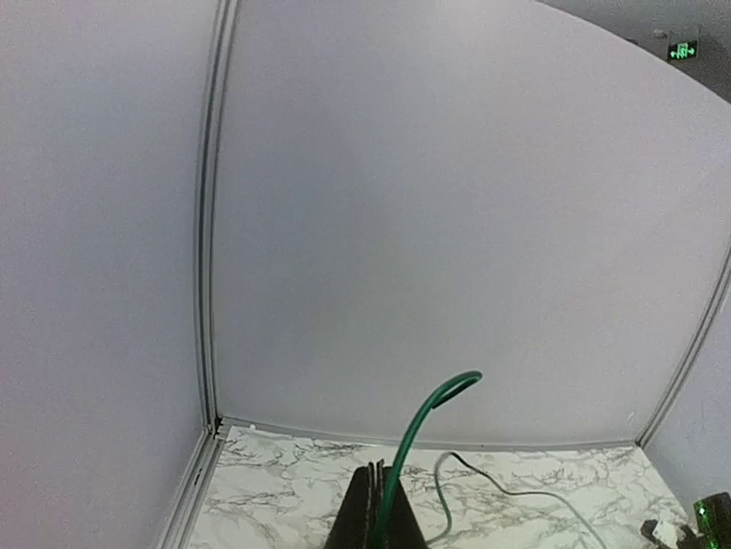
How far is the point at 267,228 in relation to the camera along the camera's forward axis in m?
0.655

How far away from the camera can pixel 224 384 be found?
2.549ft

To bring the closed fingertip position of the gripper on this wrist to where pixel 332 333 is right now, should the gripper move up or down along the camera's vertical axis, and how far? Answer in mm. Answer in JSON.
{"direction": "down", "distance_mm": 44}

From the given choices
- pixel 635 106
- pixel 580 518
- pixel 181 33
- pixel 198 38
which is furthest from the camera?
pixel 580 518

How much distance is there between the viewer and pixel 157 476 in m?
0.536

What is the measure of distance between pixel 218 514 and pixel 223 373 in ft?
0.982

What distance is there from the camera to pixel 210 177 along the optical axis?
0.605 m

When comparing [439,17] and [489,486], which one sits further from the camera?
[489,486]

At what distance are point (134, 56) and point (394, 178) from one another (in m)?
0.439

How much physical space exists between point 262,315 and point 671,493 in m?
1.095

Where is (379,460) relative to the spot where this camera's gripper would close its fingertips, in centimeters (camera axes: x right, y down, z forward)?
(1.4, 32.7, 67.5)

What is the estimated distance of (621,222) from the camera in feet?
2.184

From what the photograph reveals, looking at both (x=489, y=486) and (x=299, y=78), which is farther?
(x=489, y=486)

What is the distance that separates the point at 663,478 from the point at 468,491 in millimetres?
607

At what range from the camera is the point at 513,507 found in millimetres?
674

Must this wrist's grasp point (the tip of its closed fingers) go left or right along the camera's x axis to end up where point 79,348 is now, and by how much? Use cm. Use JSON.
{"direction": "left", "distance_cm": 31.9}

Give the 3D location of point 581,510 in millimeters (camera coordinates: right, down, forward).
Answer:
(459, 499, 659)

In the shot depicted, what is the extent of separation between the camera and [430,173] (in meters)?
0.629

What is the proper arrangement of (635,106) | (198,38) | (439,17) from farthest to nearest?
1. (635,106)
2. (439,17)
3. (198,38)

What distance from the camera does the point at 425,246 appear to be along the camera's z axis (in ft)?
2.217

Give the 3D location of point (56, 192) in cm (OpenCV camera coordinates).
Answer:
(-29.0, -8.2, 26.6)

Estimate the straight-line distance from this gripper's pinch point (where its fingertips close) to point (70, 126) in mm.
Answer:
383

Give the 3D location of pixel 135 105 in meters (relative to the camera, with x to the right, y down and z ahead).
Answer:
(-0.279, -0.207, 0.362)

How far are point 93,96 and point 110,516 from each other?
0.517m

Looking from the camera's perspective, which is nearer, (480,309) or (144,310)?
(144,310)

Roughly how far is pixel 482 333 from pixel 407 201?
0.995 ft

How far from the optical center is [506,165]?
0.624 m
